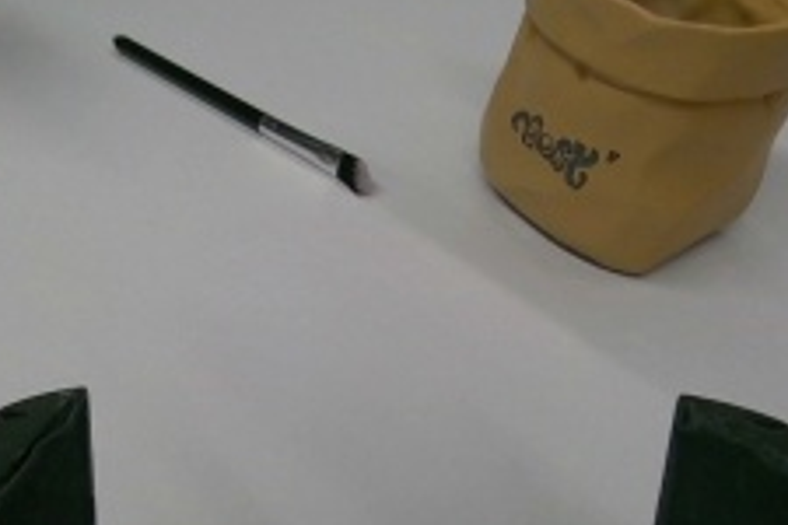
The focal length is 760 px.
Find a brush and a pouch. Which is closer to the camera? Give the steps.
Brush: at (243, 113), depth ≈ 29.1 cm
Pouch: at (656, 103), depth ≈ 19.0 cm
Comparison: 19.0 < 29.1
Closer: pouch
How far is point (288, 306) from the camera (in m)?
0.227
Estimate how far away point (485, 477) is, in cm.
18.5
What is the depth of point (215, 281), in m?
0.236
